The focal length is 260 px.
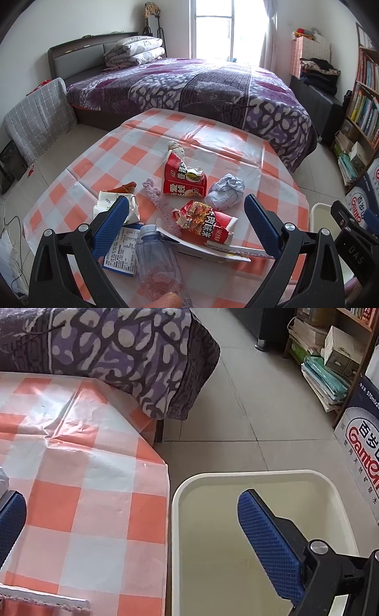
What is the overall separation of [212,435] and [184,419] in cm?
16.7

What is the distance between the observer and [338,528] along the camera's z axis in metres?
0.292

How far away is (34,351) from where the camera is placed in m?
0.406

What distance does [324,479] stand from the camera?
12.67 inches

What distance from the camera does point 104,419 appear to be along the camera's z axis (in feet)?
1.181

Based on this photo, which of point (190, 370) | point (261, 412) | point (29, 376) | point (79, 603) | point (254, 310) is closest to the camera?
point (79, 603)

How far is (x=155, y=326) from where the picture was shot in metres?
0.429

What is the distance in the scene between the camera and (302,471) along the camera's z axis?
0.325m

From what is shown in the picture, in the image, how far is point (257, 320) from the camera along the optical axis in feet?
3.416

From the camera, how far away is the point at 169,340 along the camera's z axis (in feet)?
1.445

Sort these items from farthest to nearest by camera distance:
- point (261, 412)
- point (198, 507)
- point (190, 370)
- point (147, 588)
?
point (261, 412), point (190, 370), point (198, 507), point (147, 588)

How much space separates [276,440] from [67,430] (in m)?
0.610

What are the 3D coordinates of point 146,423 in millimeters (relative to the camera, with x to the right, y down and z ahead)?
(-85, -75, 508)

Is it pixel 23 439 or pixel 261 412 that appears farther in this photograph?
pixel 261 412

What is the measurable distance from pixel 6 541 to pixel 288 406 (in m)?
0.933

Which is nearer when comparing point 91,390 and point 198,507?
point 198,507

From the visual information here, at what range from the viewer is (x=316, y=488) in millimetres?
332

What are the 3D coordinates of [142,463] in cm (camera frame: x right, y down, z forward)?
(-5.7, 0.2, 31.8)

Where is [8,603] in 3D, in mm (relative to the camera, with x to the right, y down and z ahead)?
(-154, 143, 174)

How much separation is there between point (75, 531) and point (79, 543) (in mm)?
14

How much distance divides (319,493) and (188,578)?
0.840 ft

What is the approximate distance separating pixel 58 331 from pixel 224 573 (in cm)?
54.5

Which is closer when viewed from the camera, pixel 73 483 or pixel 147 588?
pixel 147 588
